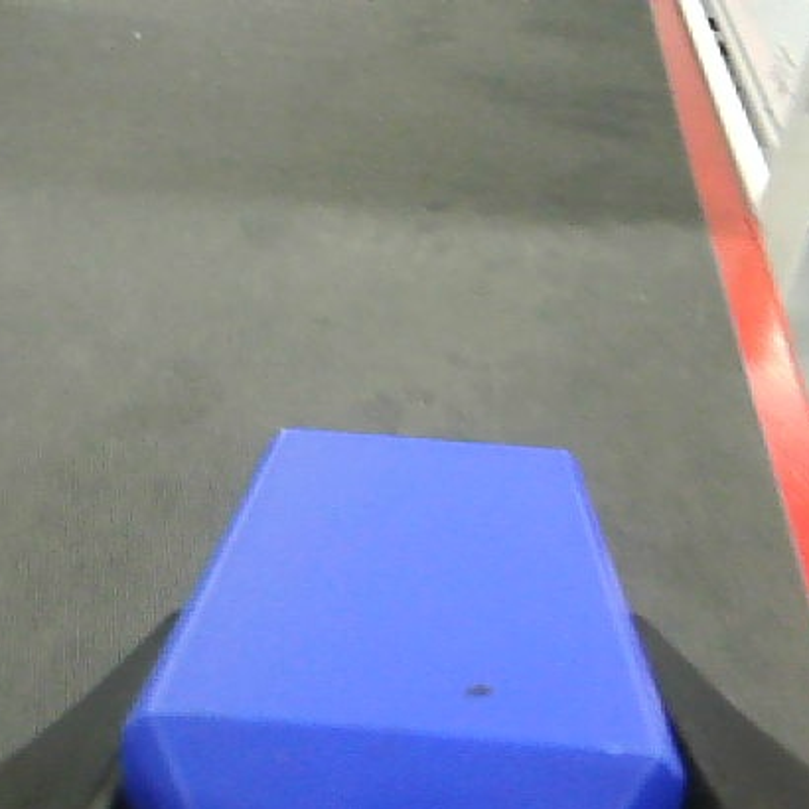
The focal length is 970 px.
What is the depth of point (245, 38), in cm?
85.2
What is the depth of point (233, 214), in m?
0.624
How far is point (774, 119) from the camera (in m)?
0.686
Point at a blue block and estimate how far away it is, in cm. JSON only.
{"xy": [399, 731], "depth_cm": 8.5}
